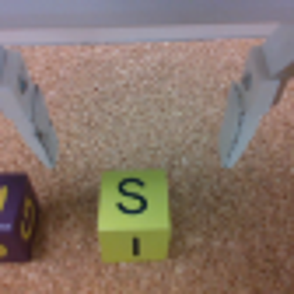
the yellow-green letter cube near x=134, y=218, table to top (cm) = 3.5
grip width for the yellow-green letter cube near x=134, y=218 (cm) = 3.3
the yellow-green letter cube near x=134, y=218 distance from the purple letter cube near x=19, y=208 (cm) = 5.6
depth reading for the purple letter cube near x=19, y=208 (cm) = 17.9
